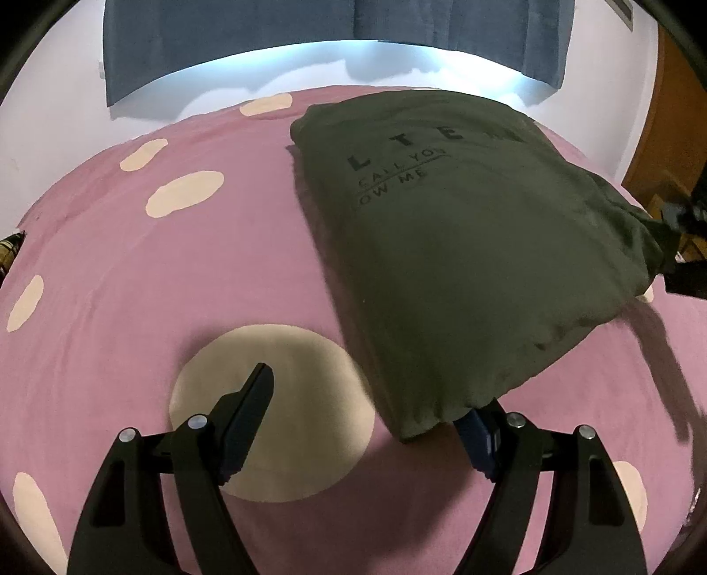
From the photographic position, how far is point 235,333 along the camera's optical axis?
142 mm

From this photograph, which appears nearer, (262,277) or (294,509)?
(294,509)

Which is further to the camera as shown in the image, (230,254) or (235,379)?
(230,254)

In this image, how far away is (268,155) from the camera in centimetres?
28.4

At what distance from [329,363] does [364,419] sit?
0.113 feet

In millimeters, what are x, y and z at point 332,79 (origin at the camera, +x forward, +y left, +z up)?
(610, 73, 622)

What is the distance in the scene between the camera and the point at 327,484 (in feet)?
0.319

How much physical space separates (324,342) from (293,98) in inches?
20.43

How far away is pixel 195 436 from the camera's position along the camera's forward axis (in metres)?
0.061

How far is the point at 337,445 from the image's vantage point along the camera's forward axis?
11.0 centimetres

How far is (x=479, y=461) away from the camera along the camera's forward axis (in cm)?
6.9

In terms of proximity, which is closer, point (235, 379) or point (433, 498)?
point (433, 498)

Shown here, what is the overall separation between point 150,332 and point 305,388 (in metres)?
0.111

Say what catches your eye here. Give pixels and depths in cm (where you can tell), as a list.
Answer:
- wooden door (663,132)
- pink spotted bed cover (132,288): 15.8 cm
- dark olive garment (464,247)

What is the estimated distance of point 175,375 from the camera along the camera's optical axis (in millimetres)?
122

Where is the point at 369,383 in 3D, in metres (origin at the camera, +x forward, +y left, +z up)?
(0.130, -0.006, -0.045)

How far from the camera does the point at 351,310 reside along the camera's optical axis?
155 mm

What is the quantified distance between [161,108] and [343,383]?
2.957 ft
